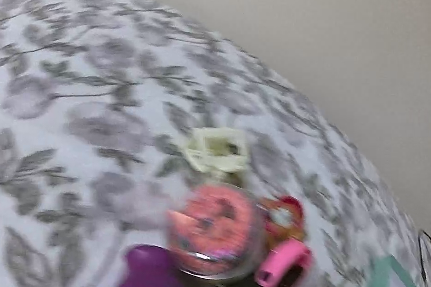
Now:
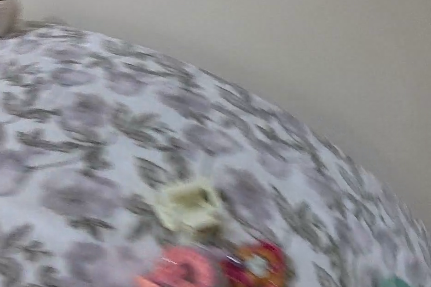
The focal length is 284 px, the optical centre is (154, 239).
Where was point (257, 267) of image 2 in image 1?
[282, 218]
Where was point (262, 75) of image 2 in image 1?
[281, 53]
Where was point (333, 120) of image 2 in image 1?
[342, 107]
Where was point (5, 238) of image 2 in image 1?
[22, 160]
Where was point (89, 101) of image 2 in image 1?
[116, 43]
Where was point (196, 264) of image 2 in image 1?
[234, 202]
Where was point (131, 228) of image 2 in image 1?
[160, 166]
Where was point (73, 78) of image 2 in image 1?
[100, 22]
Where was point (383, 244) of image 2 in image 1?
[379, 226]
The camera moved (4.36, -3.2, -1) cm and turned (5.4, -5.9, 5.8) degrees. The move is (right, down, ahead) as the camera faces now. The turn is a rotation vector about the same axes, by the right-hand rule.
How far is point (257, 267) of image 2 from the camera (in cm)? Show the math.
In image 1: (282, 218)
Lens distortion: too large to triangulate
Depth ≈ 21.8 cm
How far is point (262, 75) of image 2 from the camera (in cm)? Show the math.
In image 1: (281, 53)
Lens distortion: too large to triangulate
Depth ≈ 37.2 cm
